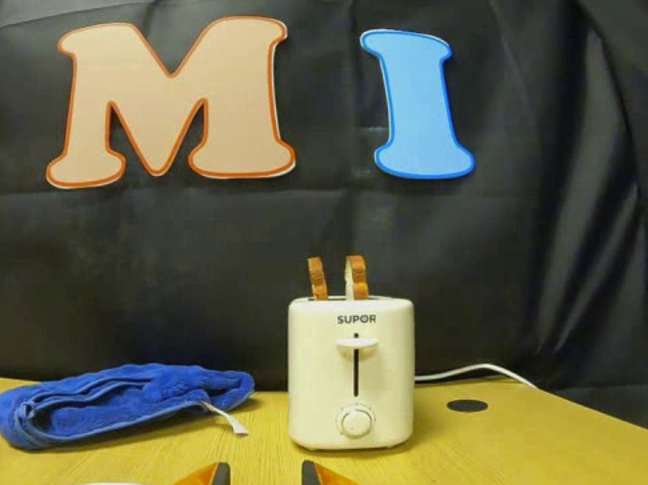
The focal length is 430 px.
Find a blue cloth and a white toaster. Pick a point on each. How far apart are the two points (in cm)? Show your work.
Blue cloth: at (52, 415), depth: about 40.9 cm
White toaster: at (350, 335), depth: about 40.9 cm
Difference in the image plane: about 33.5 cm
Depth difference = 40.9 - 40.9 = 0.0 cm
Distance = sqrt(difference in the image plane^2 + depth difference^2) = sqrt(33.5^2 + 0.0^2) = 33.5 cm
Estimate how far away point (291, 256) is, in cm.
66.5
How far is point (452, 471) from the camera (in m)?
0.34
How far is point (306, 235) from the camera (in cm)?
66.2
